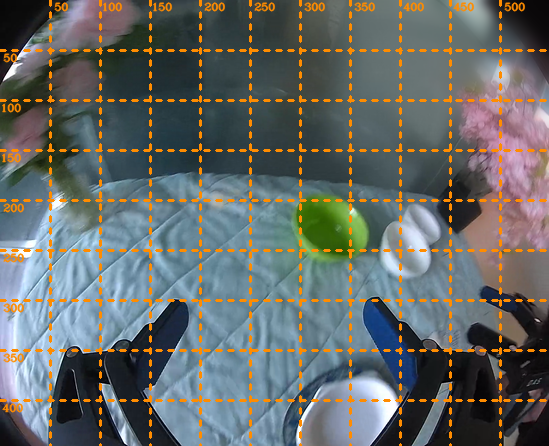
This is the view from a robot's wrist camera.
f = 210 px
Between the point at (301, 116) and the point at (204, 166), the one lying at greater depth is the point at (204, 166).
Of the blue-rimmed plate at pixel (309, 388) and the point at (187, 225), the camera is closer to the blue-rimmed plate at pixel (309, 388).
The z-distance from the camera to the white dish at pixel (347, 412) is 19.2 centimeters.
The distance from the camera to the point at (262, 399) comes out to 20.1 centimeters.
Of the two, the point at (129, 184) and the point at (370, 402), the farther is the point at (129, 184).
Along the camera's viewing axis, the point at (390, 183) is 62.7 centimeters out.
